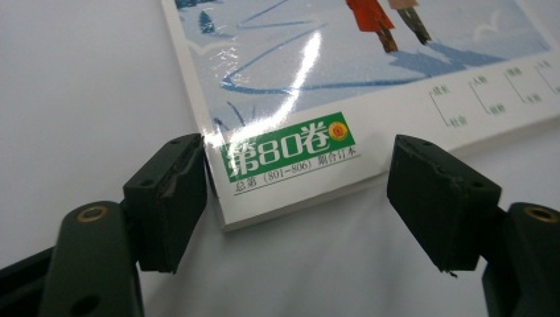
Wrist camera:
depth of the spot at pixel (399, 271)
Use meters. Roughly 0.110 m
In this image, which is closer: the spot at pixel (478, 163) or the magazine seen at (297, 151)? The magazine seen at (297, 151)
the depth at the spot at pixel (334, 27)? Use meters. Roughly 0.126 m
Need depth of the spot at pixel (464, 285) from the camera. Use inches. Roughly 4.4 in
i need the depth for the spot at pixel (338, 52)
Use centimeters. Roughly 12.0 cm
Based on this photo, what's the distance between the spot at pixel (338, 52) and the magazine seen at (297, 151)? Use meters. Roughly 0.050 m
